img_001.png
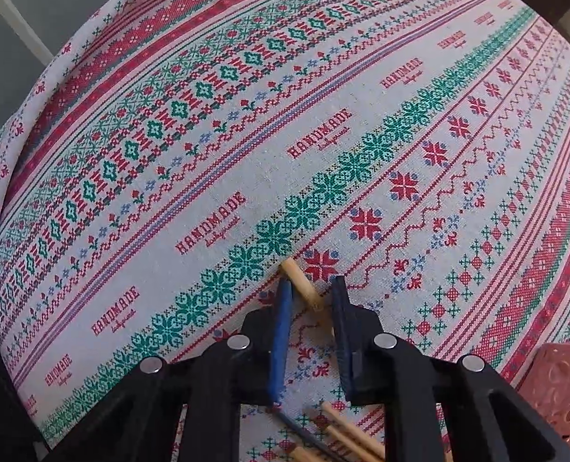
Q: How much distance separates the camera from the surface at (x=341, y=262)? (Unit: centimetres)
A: 13.0 cm
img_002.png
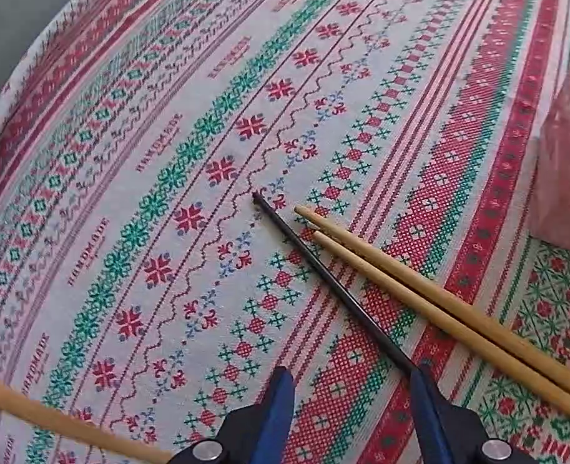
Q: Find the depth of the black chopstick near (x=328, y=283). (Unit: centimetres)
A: 16.2 cm
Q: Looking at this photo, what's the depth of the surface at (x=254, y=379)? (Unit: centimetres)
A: 15.3 cm
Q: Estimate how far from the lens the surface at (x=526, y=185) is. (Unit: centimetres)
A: 15.9 cm
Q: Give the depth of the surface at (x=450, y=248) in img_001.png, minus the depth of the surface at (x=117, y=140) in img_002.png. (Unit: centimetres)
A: -10.3 cm
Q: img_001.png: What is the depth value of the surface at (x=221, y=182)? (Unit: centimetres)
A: 13.9 cm
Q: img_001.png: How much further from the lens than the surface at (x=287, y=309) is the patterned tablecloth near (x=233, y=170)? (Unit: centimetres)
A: 3.9 cm
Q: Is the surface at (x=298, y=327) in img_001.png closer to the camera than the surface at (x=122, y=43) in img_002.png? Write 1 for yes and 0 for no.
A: 1
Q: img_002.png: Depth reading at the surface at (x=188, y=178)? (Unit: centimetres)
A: 20.3 cm
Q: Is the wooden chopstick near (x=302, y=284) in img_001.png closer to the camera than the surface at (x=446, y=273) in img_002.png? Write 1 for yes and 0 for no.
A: 1
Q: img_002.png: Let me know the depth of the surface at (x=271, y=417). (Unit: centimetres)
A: 8.8 cm
